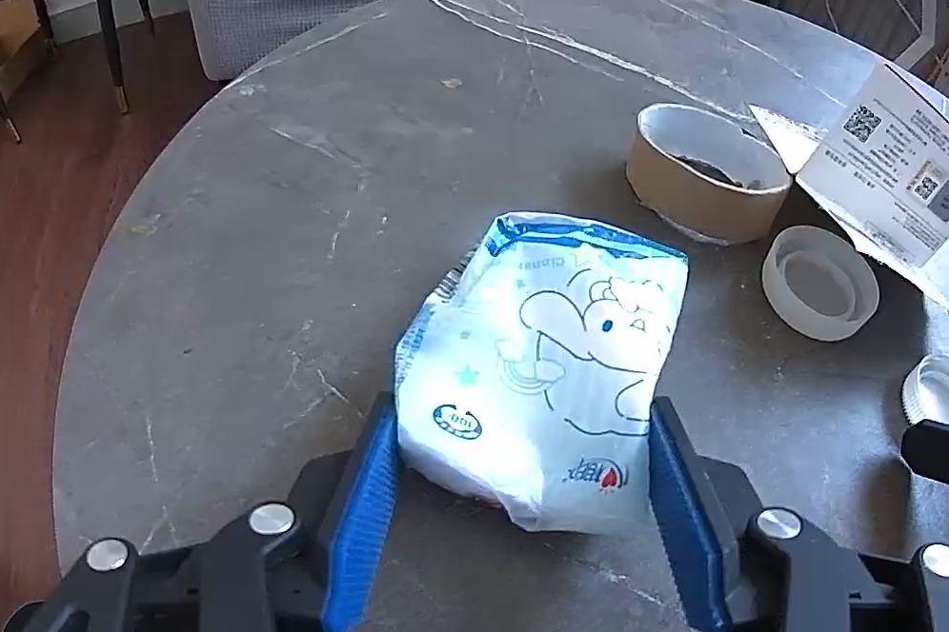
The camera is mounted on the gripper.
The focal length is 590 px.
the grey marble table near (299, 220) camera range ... 17.1 centimeters.
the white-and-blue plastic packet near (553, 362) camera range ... 12.7 centimeters.
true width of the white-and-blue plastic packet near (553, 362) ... 5.8 centimeters.
